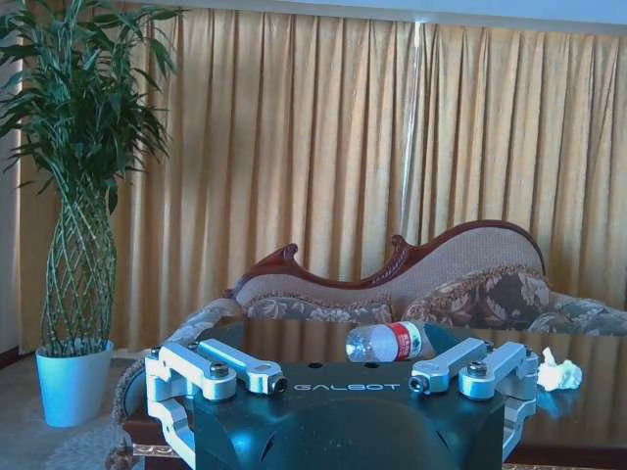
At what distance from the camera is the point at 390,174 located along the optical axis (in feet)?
8.283

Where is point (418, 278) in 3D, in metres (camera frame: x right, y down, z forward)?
(0.535, 0.200, 1.992)

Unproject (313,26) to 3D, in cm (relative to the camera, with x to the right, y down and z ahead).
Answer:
(-0.7, -137.4, 247.5)

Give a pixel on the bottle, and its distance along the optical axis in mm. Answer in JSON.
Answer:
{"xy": [391, 343], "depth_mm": 608}

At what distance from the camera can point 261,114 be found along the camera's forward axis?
2.503 meters

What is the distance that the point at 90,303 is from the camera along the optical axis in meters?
1.919

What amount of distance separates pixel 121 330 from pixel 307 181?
5.155 feet

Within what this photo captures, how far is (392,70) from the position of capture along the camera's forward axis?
248.6 centimetres

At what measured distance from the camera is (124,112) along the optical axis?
1.797 metres

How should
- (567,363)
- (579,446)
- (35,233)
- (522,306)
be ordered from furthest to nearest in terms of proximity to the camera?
(35,233) > (522,306) > (567,363) > (579,446)

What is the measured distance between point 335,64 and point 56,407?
244.3cm

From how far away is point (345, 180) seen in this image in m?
2.528

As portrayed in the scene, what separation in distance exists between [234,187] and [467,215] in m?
1.556

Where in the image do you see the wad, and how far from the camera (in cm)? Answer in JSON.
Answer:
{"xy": [558, 374], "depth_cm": 54.8}

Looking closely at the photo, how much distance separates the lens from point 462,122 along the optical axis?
8.393 ft

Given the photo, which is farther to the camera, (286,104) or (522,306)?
(286,104)

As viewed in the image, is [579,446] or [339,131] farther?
[339,131]

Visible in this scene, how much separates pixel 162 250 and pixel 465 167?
208.4 centimetres

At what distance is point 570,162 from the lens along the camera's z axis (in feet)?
8.477
